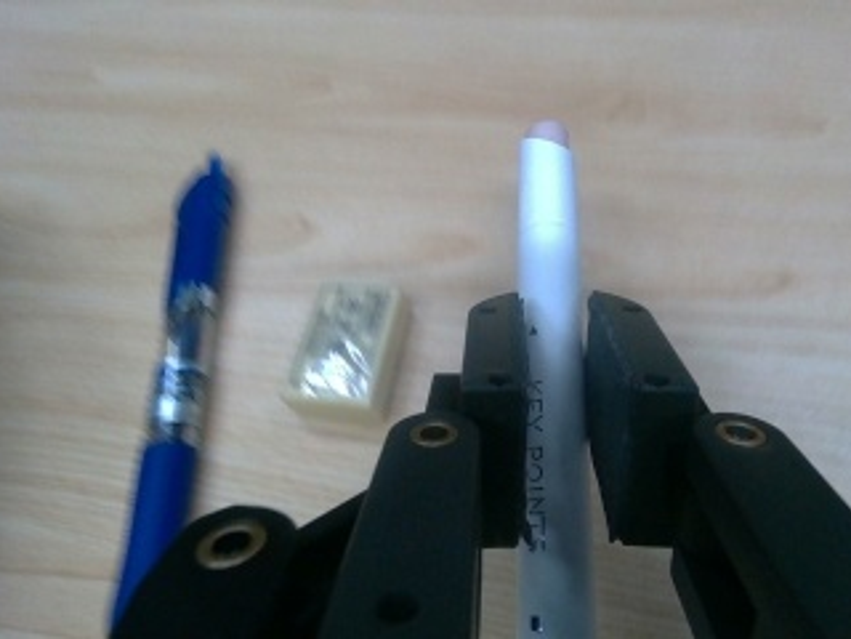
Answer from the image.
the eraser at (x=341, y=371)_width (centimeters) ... 2.2
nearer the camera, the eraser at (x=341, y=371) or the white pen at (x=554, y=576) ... white pen
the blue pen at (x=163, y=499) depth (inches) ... 5.0
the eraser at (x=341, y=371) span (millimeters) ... 36
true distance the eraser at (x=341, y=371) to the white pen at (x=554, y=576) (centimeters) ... 7.2
